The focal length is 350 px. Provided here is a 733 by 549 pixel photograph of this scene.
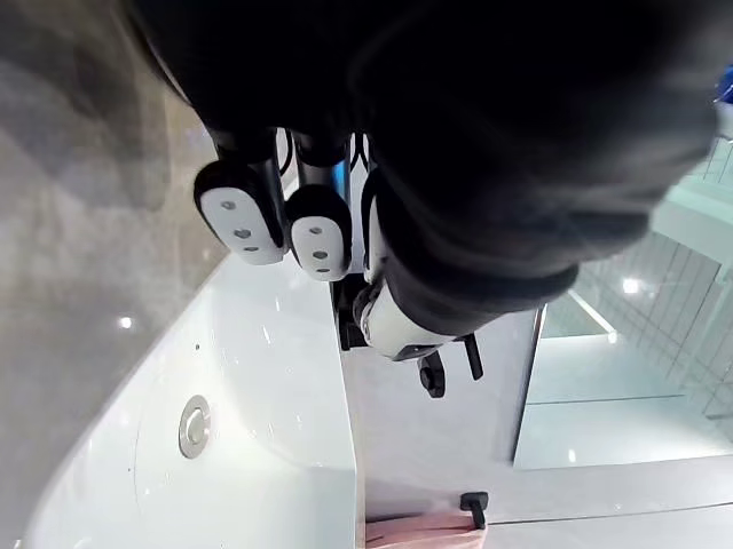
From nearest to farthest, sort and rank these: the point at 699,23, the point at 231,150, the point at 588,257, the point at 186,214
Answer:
the point at 699,23
the point at 588,257
the point at 231,150
the point at 186,214

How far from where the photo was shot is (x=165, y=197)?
0.138 metres

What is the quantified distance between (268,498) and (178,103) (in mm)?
408

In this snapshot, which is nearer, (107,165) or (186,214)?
(107,165)

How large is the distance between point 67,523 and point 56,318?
0.103 metres

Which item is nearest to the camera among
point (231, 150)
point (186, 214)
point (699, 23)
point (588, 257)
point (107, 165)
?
point (699, 23)

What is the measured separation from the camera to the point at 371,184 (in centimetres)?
7.3

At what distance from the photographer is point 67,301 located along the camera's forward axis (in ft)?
0.377

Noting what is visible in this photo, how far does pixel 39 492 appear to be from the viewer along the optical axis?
131 millimetres

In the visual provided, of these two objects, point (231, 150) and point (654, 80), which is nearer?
point (654, 80)

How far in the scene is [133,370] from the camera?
0.166 m

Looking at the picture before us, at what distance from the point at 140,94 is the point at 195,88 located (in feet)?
0.221

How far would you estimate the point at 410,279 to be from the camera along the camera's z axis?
7.3 centimetres

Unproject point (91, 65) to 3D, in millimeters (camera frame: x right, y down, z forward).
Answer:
(-77, -61, 93)

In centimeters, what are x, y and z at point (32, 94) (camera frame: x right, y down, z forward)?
(-8.6, -4.9, 8.4)

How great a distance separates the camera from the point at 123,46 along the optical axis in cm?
9.6

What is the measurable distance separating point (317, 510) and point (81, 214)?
43.4 cm

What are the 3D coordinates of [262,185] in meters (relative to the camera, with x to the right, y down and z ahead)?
(-0.031, -0.028, 0.096)

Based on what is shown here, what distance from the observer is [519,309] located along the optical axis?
7.3 cm

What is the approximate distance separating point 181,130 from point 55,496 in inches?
6.15

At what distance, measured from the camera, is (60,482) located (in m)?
0.140

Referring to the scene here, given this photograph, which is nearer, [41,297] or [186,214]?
[41,297]

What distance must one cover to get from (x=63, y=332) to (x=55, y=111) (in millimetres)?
72
